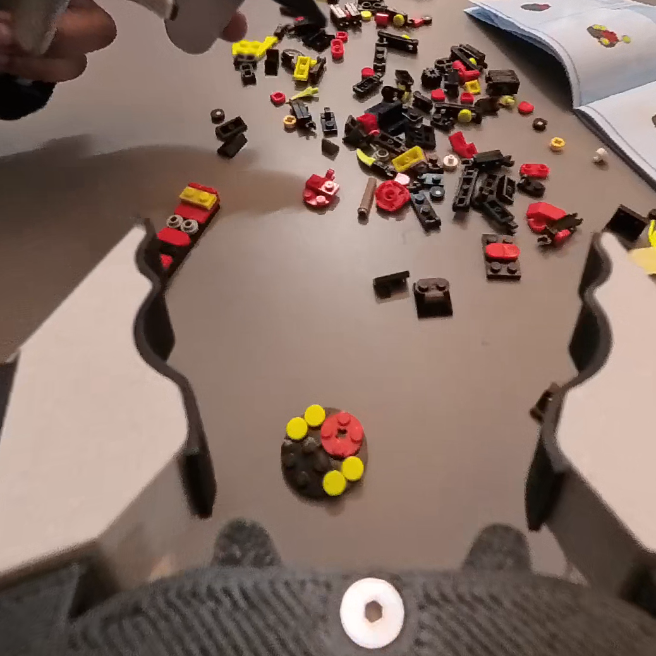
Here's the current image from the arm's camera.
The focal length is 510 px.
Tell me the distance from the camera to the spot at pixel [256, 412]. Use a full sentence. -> Seen from the camera, the spot at pixel [256, 412] lies at a depth of 0.210 meters.
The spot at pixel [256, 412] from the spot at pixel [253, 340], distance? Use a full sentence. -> The direct distance between the spot at pixel [256, 412] and the spot at pixel [253, 340] works out to 0.032 meters.
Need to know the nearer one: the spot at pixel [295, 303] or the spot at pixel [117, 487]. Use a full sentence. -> The nearer to the camera, of the spot at pixel [295, 303] and the spot at pixel [117, 487], is the spot at pixel [117, 487].
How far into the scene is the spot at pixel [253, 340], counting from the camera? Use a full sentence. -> Along the camera's viewing axis, the spot at pixel [253, 340] is 0.224 meters out.
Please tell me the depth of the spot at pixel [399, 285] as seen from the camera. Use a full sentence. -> Measured from the camera, the spot at pixel [399, 285] is 0.233 meters away.
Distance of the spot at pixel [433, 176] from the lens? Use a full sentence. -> In this image, the depth of the spot at pixel [433, 176] is roughly 0.257 meters.
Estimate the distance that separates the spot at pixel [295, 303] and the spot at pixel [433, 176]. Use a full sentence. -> Taking depth into account, the spot at pixel [295, 303] and the spot at pixel [433, 176] are 0.102 meters apart.
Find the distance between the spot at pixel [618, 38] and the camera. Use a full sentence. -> The spot at pixel [618, 38] is at a depth of 0.279 meters.
